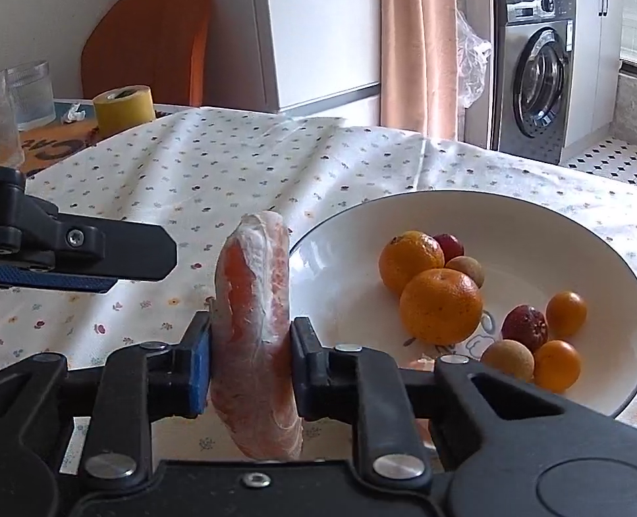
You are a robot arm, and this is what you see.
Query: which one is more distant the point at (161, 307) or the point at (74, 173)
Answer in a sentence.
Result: Looking at the point at (161, 307) and the point at (74, 173), the one further back is the point at (74, 173).
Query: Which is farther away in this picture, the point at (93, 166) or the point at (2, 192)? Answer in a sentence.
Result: Ranking the point at (93, 166) and the point at (2, 192) by depth, the farther comes out as the point at (93, 166).
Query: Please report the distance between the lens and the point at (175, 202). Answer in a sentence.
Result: In camera coordinates, the point at (175, 202) has a depth of 0.421 m.
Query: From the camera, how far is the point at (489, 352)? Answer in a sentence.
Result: Seen from the camera, the point at (489, 352) lies at a depth of 0.231 m.
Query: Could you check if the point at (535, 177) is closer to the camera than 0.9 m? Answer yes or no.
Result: yes
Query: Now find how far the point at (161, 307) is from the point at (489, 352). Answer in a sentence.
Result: The point at (489, 352) and the point at (161, 307) are 0.200 m apart.
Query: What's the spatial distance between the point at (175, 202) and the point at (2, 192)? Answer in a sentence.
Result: Taking depth into account, the point at (175, 202) and the point at (2, 192) are 0.334 m apart.
